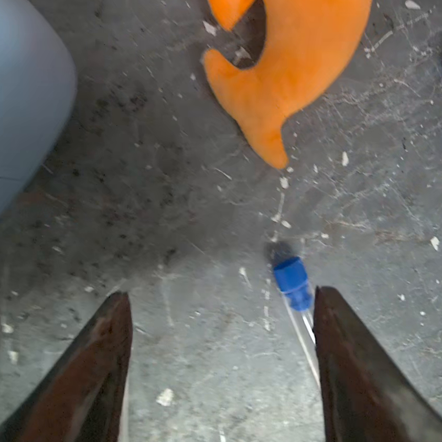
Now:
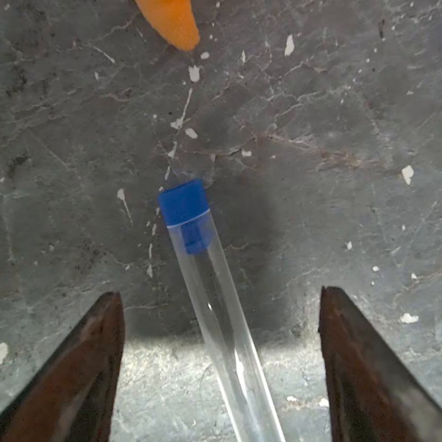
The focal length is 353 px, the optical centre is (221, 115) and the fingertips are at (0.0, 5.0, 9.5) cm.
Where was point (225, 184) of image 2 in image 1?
[313, 259]
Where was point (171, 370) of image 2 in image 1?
[289, 401]
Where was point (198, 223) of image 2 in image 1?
[302, 289]
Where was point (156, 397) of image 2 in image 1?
[280, 423]
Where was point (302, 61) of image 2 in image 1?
[355, 169]
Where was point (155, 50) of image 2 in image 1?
[257, 168]
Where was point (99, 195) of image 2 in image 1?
[228, 273]
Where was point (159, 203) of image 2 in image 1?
[269, 276]
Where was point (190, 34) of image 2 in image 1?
[282, 158]
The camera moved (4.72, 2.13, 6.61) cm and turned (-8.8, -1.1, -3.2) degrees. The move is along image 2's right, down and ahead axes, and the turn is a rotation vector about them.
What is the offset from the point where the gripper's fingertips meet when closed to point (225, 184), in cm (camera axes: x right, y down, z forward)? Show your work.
In image 1: (313, 259)
Lens distortion: small
With the camera's turn undone = (313, 259) rotated by (8.8, 1.1, 3.2) degrees = (309, 204)
Parallax in x = 309 − 225 = 84 px
Pixels from centre = 309 − 221 = 88 px
Depth = (focal length × move right − pixels from centre × move ahead) ÷ parallax = (353 × 4.72 − 88 × 6.61) ÷ 84 = (1666.16 − 581.68) ÷ 84 = 1084.48 ÷ 84 = 12.9 cm
Right of the camera = (x − centre x) × depth ÷ focal length = (225 − 221) × 12.9 ÷ 353 = 0.1 cm
Down from the camera = (y − centre y) × depth ÷ focal length = (184 − 115) × 12.9 ÷ 353 = 2.5 cm
Offset = (right, down, depth) − fingertips = (0.1, 2.5, 12.9) − (0.0, 5.0, 9.5) = (0.1, -2.5, 3.4) cm
Between the fingers? no
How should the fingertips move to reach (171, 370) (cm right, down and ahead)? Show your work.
In image 1: (289, 401)
Lens distortion: small
With the camera's turn undone = (289, 401) rotated by (8.8, 1.1, 3.2) degrees = (276, 324)
Parallax in x = 276 − 171 = 105 px
Pixels from centre = 276 − 221 = 55 px
Depth = (focal length × move right − pixels from centre × move ahead) ÷ parallax = (353 × 4.72 − 55 × 6.61) ÷ 105 = (1666.16 − 363.55) ÷ 105 = 1302.61 ÷ 105 = 12.4 cm
Right of the camera ≈ -1.8 cm
Down from the camera ≈ 8.4 cm
Offset = (right, down, depth) − fingertips = (-1.8, 8.4, 12.4) − (0.0, 5.0, 9.5) = (-1.8, 3.4, 2.9) cm
Between the fingers? no
